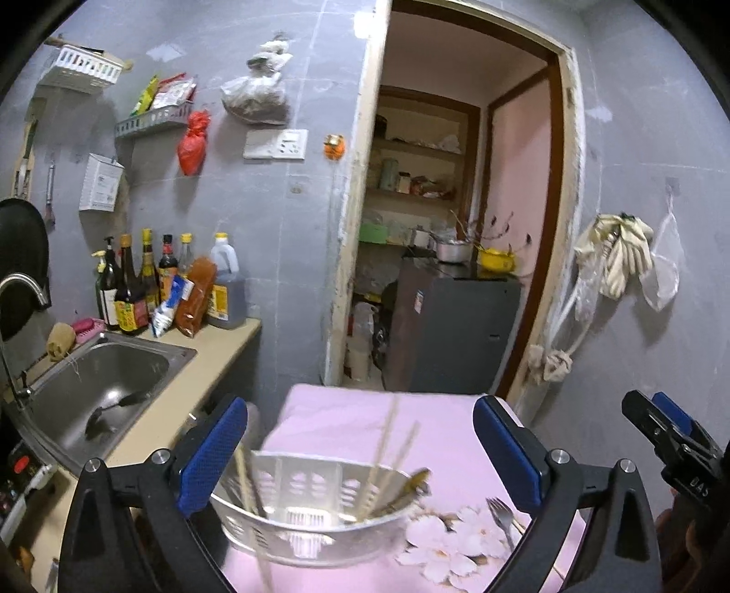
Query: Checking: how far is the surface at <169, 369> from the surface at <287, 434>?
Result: 32 cm.
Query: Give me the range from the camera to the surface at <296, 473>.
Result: 24 cm.
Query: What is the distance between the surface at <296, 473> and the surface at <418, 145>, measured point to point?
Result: 210 cm.
